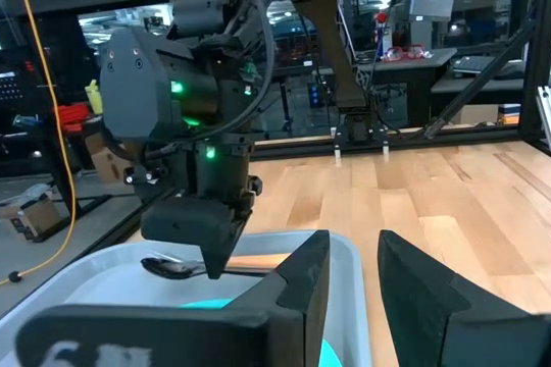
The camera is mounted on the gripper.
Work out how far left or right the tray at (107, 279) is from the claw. Left: 0.283 meters.
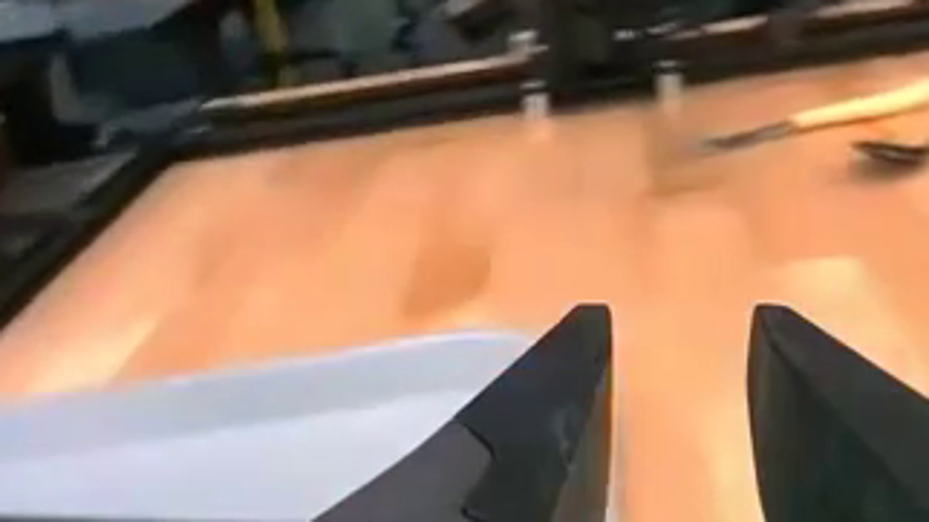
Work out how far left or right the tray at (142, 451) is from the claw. Left: 0.215 meters.
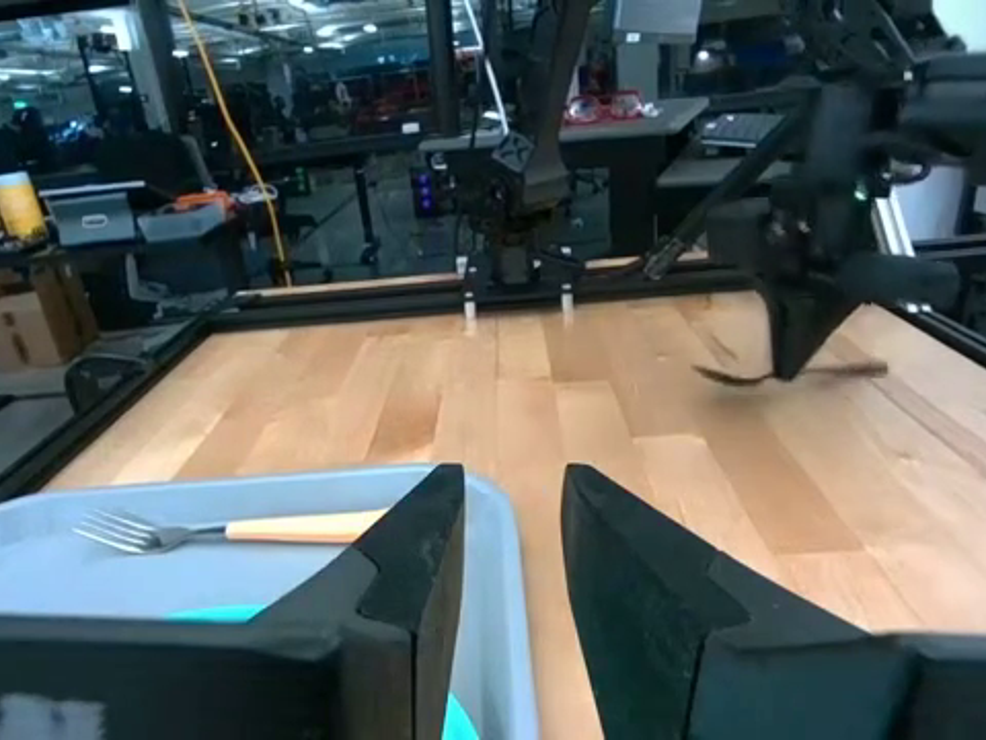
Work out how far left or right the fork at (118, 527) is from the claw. Left: 0.231 meters.
